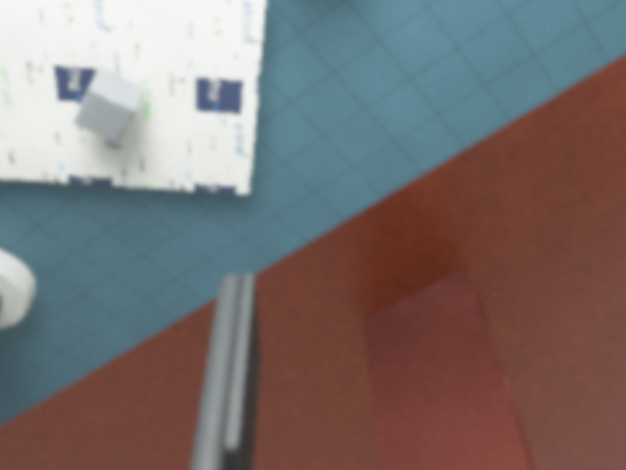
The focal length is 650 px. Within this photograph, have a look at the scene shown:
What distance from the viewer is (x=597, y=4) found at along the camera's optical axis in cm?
42.7

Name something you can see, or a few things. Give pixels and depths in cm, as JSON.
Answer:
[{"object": "book", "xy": [38, 55], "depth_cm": 42.1}, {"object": "cube", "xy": [108, 106], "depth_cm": 41.5}]

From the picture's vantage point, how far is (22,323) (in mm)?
628

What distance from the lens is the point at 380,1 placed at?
419mm

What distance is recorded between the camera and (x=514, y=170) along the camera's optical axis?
5.620 feet

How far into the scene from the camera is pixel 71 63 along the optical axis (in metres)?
0.43

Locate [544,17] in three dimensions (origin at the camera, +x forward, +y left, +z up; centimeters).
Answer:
(43.3, -15.9, 15.1)

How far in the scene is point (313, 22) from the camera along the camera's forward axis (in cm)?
42.8

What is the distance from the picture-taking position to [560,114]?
62.77 inches

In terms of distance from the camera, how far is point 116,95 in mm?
417
